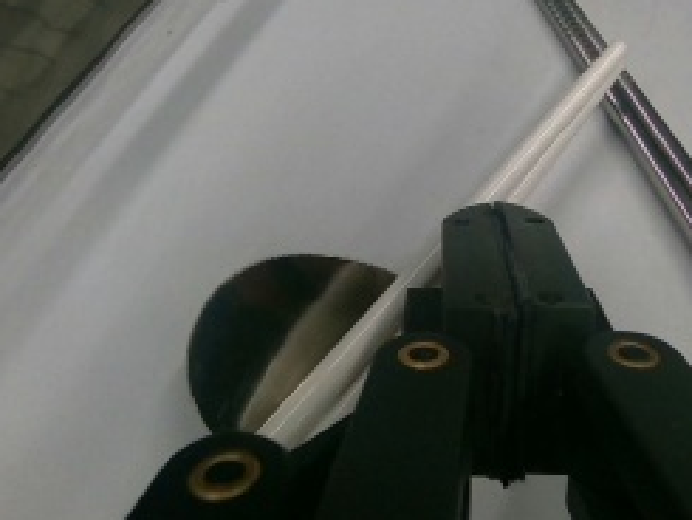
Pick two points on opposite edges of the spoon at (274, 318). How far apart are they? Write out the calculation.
Physical size ≈ 2.9 cm
Endpoints: (194, 406), (330, 258)
Size in the image = √((330 − 194)² + (406 − 258)²) = 201 px
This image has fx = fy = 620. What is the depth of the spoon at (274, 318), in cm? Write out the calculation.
Depth = focal length × physical size / size in the image = 620 × 2.9 / 201 = 8.9 cm
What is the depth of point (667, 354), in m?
0.069
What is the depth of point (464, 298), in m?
0.077
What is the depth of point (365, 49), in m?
0.147
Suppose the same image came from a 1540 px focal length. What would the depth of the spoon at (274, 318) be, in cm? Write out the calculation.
Depth = focal length × physical size / size in the image = 1540 × 2.9 / 201 = 22.2 cm
